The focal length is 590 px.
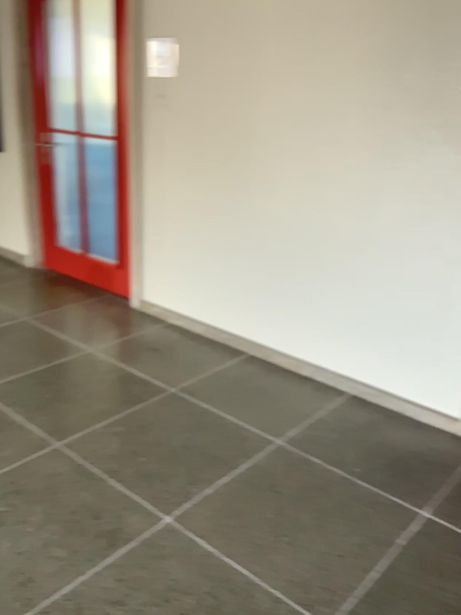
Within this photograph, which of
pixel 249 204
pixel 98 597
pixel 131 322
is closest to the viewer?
pixel 98 597

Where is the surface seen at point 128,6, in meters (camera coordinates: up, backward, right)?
(1.77, -3.50, -0.60)

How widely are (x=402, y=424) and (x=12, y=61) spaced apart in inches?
151

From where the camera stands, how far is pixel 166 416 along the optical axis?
9.13 ft

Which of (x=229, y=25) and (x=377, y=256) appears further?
(x=229, y=25)

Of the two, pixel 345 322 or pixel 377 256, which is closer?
pixel 377 256

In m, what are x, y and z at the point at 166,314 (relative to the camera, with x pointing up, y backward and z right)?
(-0.05, -3.94, -0.43)

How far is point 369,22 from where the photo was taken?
2.63 meters

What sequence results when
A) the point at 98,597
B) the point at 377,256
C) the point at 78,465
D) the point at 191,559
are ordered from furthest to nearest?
the point at 377,256, the point at 78,465, the point at 191,559, the point at 98,597

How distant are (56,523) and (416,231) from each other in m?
1.94

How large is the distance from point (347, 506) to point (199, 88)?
236 centimetres

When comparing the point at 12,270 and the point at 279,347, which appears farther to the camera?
the point at 12,270

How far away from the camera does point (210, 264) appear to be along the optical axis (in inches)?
142

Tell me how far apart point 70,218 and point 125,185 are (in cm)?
87

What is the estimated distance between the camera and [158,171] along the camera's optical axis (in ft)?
12.2

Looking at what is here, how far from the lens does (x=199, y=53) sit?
329cm

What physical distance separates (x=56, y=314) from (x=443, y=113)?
8.61ft

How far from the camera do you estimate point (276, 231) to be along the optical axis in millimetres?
3225

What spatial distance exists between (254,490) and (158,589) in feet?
1.95

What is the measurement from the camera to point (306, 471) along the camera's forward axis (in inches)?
95.7

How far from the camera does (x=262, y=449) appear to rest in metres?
2.57

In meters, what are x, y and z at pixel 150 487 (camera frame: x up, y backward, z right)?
(-0.69, -2.28, -0.31)

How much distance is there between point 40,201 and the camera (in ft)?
15.4
